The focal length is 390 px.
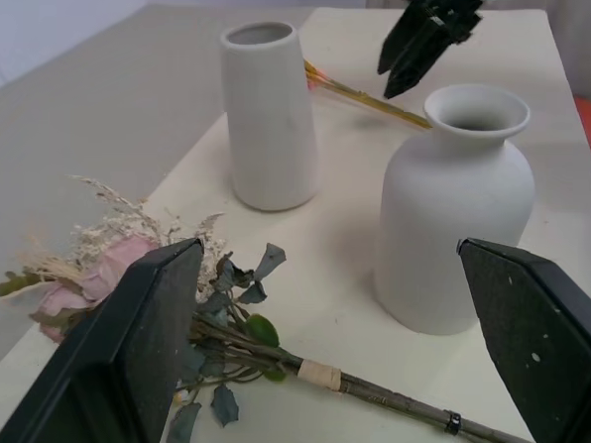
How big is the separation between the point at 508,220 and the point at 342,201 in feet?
0.566

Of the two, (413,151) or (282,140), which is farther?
(282,140)

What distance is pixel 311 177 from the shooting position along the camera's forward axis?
1.111 feet

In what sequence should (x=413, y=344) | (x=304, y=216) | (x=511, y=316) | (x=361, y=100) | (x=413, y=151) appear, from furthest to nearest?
(x=361, y=100), (x=304, y=216), (x=413, y=344), (x=413, y=151), (x=511, y=316)

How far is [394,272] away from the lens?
231 mm

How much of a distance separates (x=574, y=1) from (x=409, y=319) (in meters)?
1.209

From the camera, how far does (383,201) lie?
223mm

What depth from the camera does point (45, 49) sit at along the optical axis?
661mm

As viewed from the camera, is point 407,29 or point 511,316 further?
point 407,29

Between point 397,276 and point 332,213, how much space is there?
0.386 feet

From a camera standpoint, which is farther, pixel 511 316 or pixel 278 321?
pixel 278 321

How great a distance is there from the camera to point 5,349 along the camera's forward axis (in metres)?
0.270

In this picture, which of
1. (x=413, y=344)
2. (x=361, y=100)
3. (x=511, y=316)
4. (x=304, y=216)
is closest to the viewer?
(x=511, y=316)

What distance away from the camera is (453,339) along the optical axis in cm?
24.7

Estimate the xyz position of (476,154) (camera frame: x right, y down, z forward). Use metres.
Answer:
(0.082, -0.031, 0.177)

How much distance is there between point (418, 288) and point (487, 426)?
0.082m

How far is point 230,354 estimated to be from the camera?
0.229m

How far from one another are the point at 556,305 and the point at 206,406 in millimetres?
212

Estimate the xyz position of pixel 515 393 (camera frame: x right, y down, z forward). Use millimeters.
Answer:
(45, 35, 79)

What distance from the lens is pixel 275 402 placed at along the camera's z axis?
9.04 inches

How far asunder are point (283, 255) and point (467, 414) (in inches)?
5.35

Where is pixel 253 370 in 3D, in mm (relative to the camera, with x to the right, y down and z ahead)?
(-25, 89, 231)

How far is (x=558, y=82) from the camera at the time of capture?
47.1 cm
